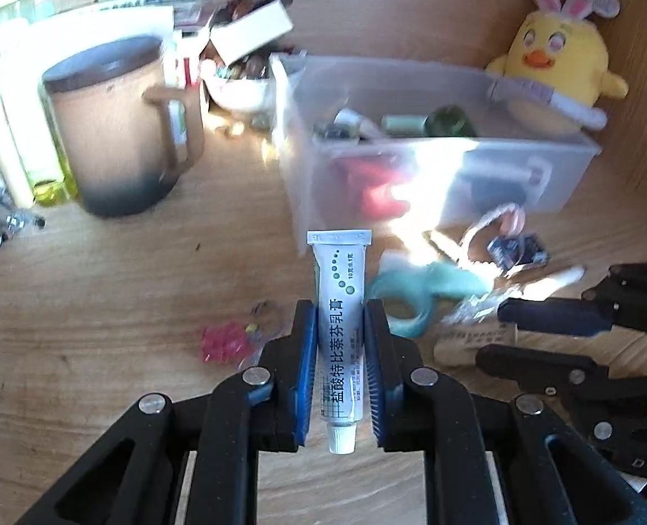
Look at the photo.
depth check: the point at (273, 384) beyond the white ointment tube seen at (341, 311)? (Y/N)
N
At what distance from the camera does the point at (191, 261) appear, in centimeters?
20.5 cm
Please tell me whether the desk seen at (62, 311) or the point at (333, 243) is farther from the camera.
the desk seen at (62, 311)
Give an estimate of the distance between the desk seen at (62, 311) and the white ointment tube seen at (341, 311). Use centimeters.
17.7 cm
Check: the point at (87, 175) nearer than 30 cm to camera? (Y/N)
Y
